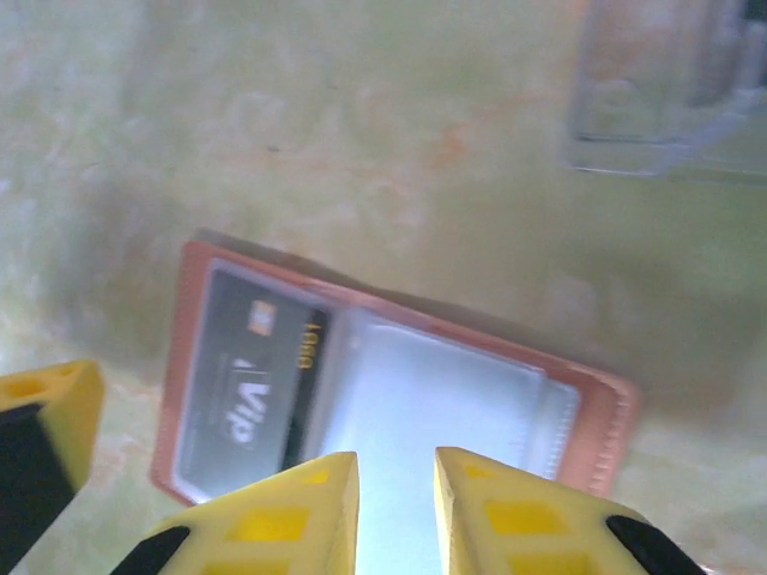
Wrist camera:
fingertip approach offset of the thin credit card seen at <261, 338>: 3 inches
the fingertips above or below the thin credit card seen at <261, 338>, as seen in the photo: below
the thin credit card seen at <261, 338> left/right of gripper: left
